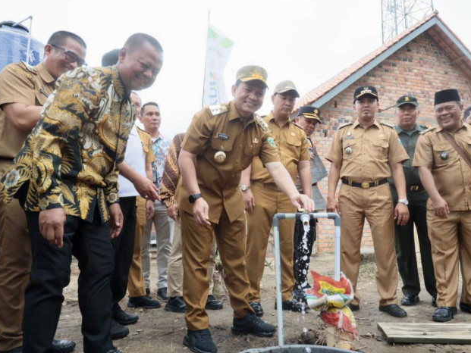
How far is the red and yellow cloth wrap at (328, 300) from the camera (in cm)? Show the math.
Endpoints: (311, 271), (355, 337)
Real size ≈ 42.0 cm
Apparent size = √((355 − 311)² + (337 − 271)²) = 79 px
Focal length ≈ 370 px
Depth = focal length × real size ÷ apparent size = 370 × 42.0 ÷ 79 = 196.7 cm
